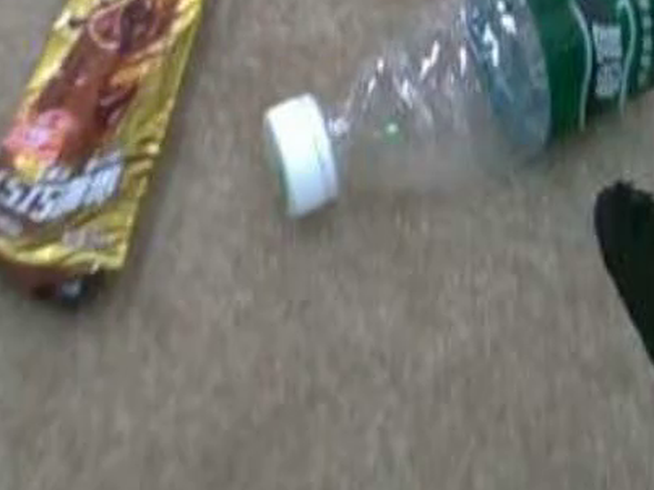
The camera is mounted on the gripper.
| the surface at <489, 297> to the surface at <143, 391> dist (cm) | 12.5 |
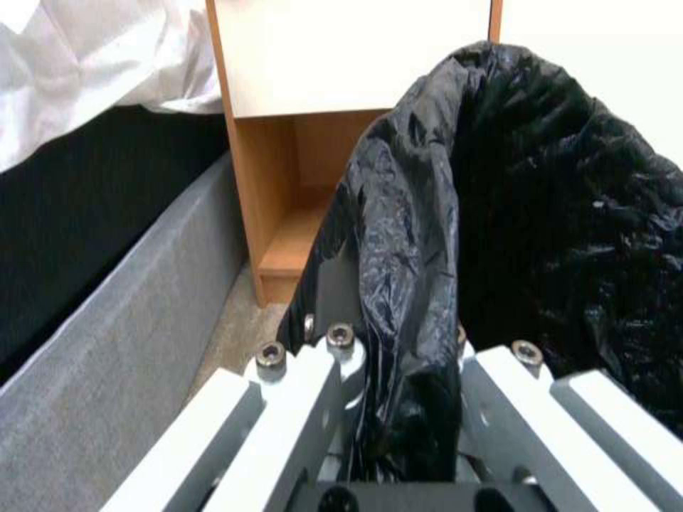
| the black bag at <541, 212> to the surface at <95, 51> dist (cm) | 38.1 |
